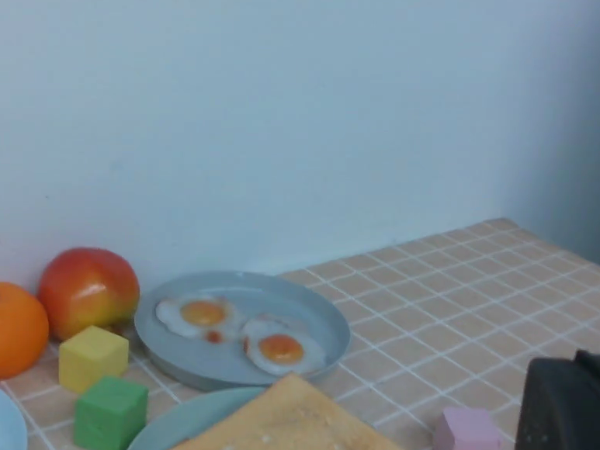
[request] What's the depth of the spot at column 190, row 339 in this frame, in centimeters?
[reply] Estimated at 58.8 cm.
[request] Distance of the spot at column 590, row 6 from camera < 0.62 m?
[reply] no
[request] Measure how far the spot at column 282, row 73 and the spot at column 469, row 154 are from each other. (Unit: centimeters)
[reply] Just about 32.9 cm.
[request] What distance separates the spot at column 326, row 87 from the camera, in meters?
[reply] That's 0.693 m.
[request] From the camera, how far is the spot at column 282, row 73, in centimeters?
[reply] I'd estimate 65.3 cm.
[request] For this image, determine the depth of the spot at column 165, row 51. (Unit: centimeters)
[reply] The camera is 57.1 cm from the spot at column 165, row 51.
